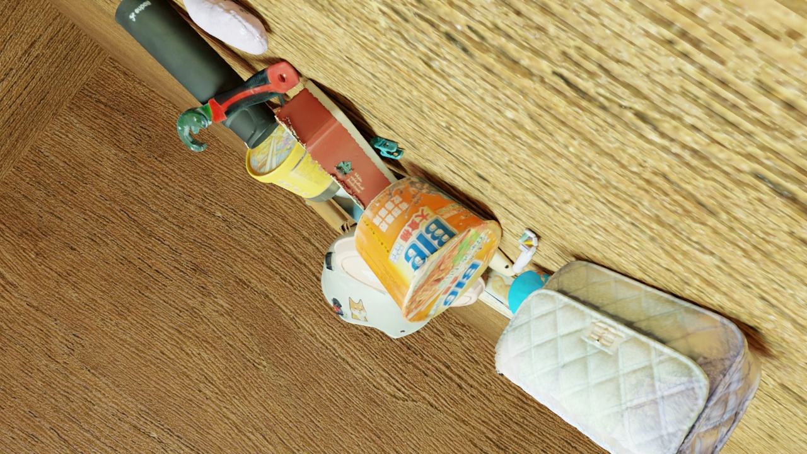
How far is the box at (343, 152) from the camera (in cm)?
69.0
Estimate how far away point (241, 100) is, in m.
0.729
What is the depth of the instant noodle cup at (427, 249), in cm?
67.0
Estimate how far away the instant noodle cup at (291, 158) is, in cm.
86.4
